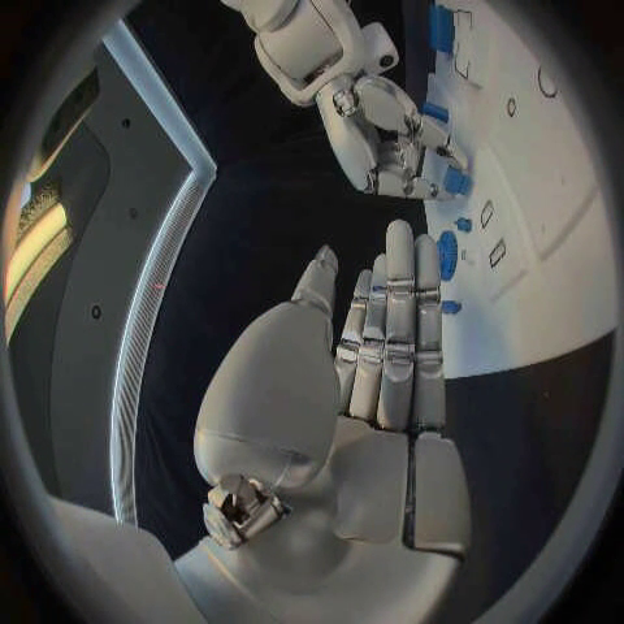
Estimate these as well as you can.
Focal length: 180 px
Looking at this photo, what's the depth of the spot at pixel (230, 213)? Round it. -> 107 cm
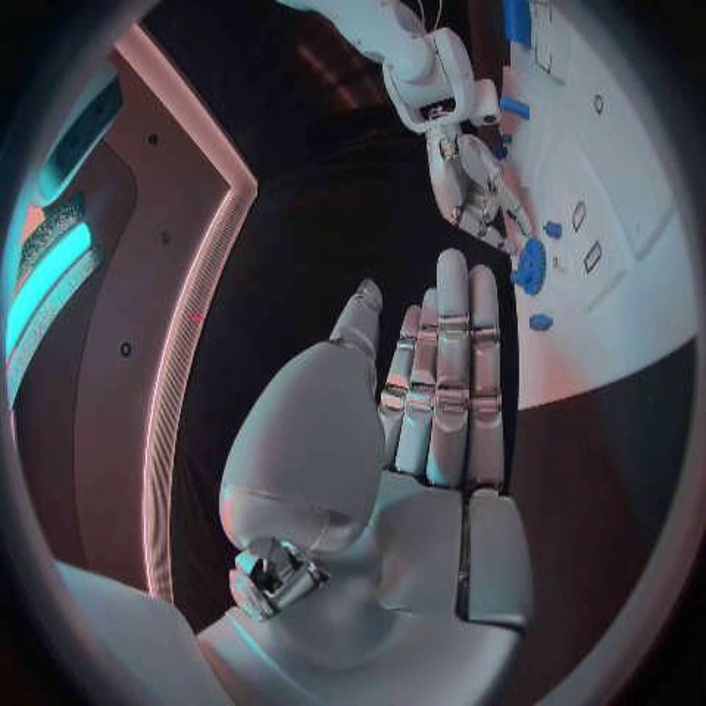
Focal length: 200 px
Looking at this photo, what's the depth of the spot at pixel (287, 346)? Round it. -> 81 cm
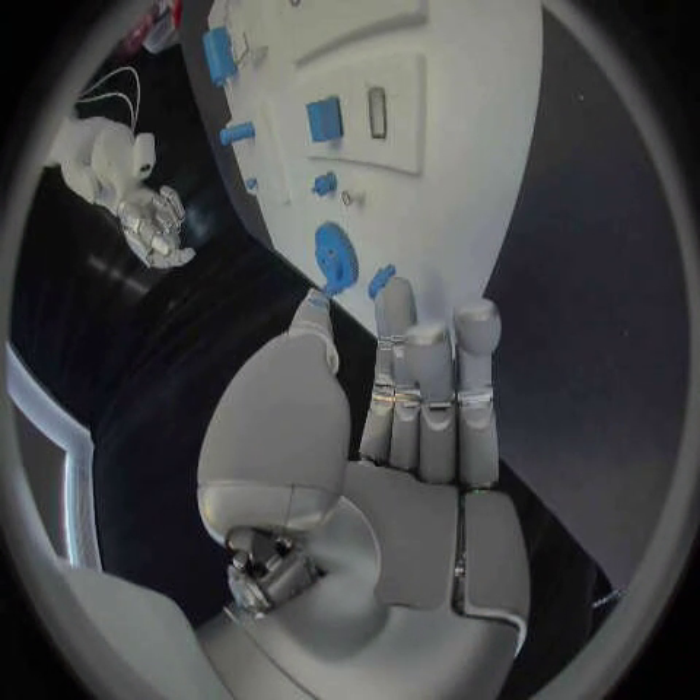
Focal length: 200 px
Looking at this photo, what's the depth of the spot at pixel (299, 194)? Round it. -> 19 cm
